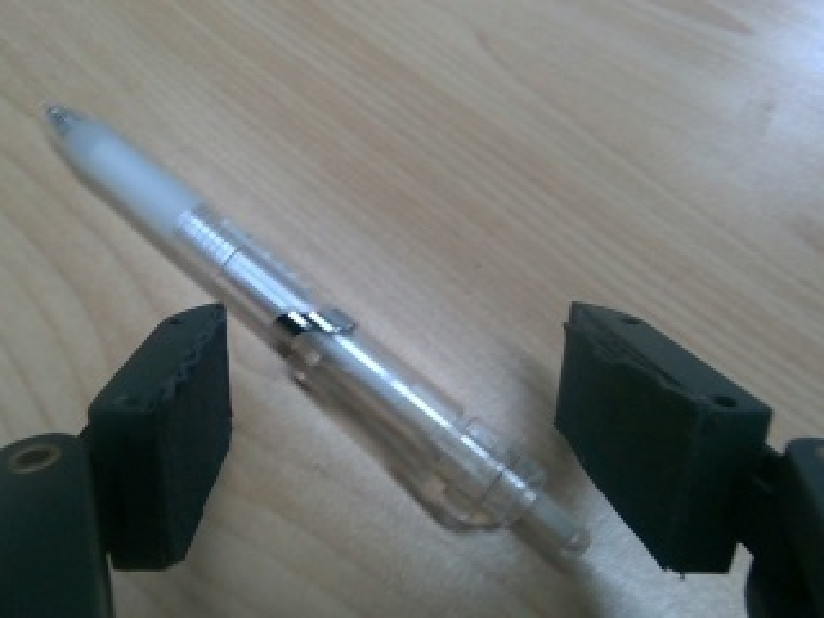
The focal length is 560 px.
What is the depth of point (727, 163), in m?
0.134
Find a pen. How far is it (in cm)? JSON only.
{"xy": [475, 482], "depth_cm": 9.8}
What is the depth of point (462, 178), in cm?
13.3
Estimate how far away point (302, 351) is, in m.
0.110
